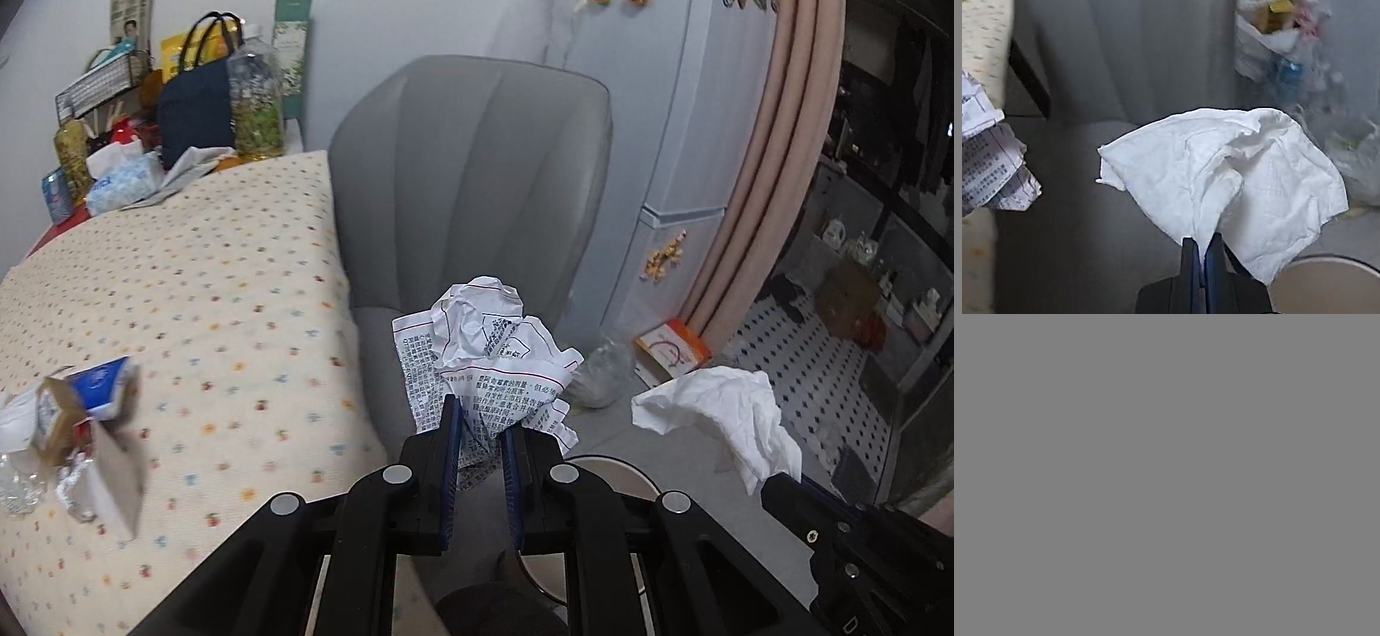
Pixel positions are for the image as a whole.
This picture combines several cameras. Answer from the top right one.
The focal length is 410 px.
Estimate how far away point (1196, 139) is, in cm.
14.8
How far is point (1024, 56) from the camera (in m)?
1.029
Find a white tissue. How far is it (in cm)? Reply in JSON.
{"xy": [1236, 178], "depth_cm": 13.8}
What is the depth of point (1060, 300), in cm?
50.9
